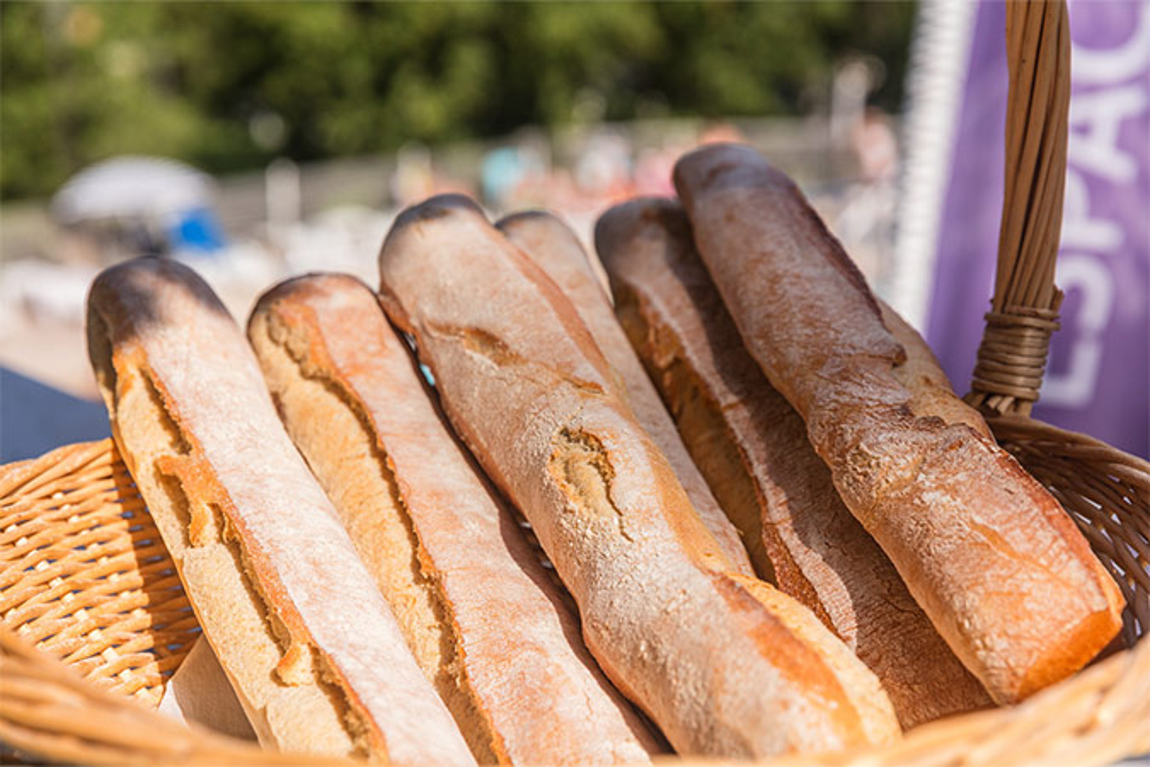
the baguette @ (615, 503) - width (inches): 3.0
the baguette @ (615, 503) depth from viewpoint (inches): 27.9
